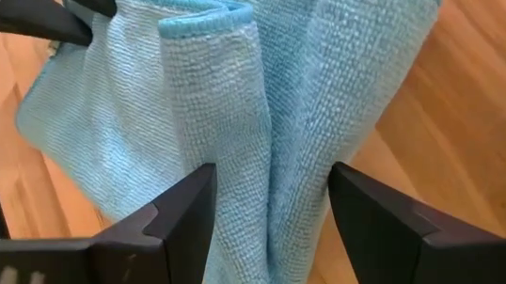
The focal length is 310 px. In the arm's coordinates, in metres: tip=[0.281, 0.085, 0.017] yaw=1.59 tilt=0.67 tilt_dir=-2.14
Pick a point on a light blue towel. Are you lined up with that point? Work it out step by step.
Light blue towel: pixel (238, 73)
Spot straight below the gripper: (283, 172)
Gap right in the picture: about -0.010 m
Gap up in the picture: about 0.036 m
Picture right, in the arm's axes = (cos(yaw), sin(yaw)) = (cos(1.59), sin(1.59)) = (-0.019, 1.000)
Picture up, in the arm's axes = (-sin(yaw), cos(yaw)) = (-1.000, -0.019)
Move = gap right * picture right + gap up * picture up = -0.010 * (-0.019, 1.000) + 0.036 * (-1.000, -0.019) = (-0.036, -0.011) m
New position = tip + move = (0.281, 0.085) + (-0.036, -0.011) = (0.245, 0.074) m
Length of the move = sqrt((-0.036)^2 + (-0.011)^2) = 0.038 m
Lined up (within 0.02 m)? 0.038 >= 0.02, so no
